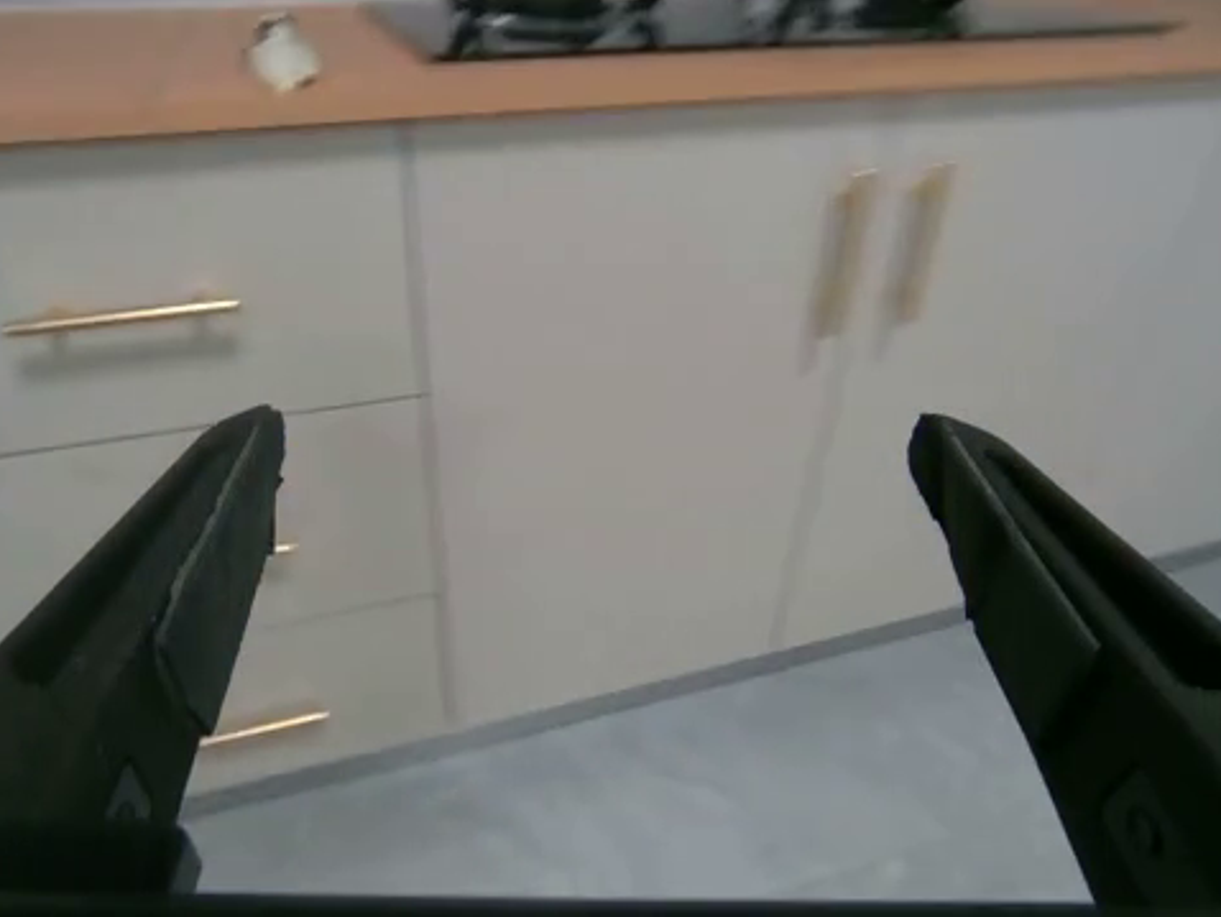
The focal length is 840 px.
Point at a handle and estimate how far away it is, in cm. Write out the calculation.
Location: (933, 187)
Opposite edges: (902, 324), (937, 164)
Apparent size = sqrt((937 - 902)**2 + (324 - 164)**2) = 164 px
Real size ~ 16.5 cm
Distance = focal length * real size / apparent size = 840 * 16.5 / 164 = 84.5 cm
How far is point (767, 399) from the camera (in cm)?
89.1
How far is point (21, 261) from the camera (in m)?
0.567
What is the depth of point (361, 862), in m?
0.932
